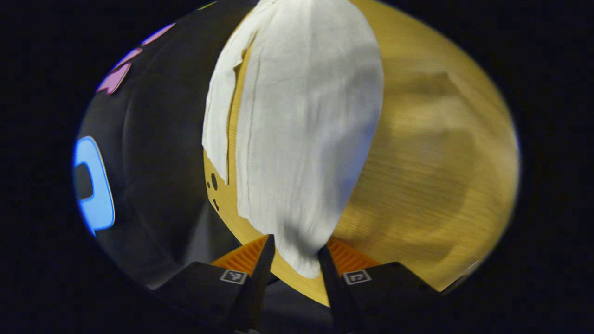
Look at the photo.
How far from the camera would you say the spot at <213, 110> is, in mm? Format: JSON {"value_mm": 301}
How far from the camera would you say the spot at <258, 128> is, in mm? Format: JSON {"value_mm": 177}
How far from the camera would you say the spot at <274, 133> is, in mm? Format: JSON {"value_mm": 165}
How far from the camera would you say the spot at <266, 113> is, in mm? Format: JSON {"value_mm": 171}
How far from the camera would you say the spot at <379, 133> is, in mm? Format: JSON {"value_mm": 92}
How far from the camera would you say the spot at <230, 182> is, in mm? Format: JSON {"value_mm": 282}
